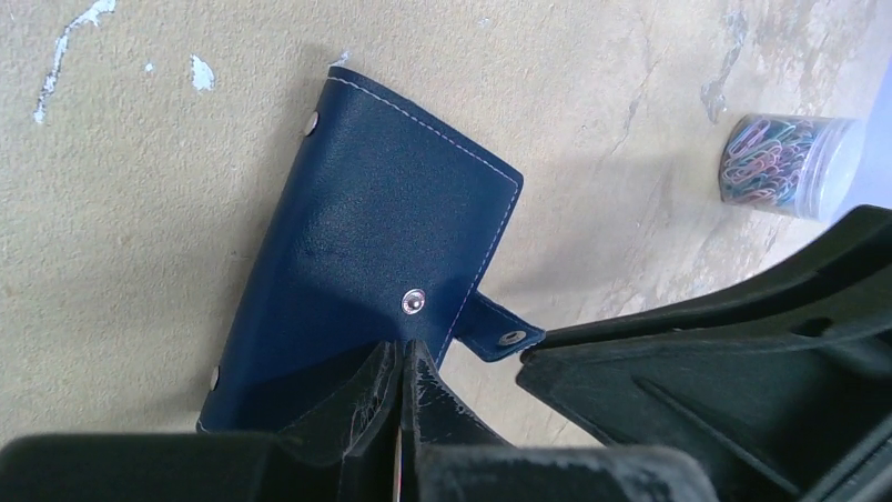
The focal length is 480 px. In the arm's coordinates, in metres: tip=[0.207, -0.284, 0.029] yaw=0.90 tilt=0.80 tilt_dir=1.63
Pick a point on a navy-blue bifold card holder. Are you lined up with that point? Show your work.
Navy-blue bifold card holder: pixel (399, 194)
Spot straight below the gripper: (366, 326)
Offset right in the image ≈ 0.002 m
Offset up in the image ≈ 0.047 m
Image right, in the arm's axes = (cos(yaw), sin(yaw)) = (cos(0.90), sin(0.90)) = (0.622, 0.783)
Image up, in the arm's axes = (-sin(yaw), cos(yaw)) = (-0.783, 0.622)
Move = offset right * image right + offset up * image up = 0.002 * (0.622, 0.783) + 0.047 * (-0.783, 0.622) = (-0.036, 0.031) m
Target = tip + move = (0.207, -0.284) + (-0.036, 0.031) = (0.171, -0.253) m
Length of the move = sqrt((-0.036)^2 + 0.031^2) = 0.048 m
Lined up (within 0.02 m)? 0.048 >= 0.02, so no
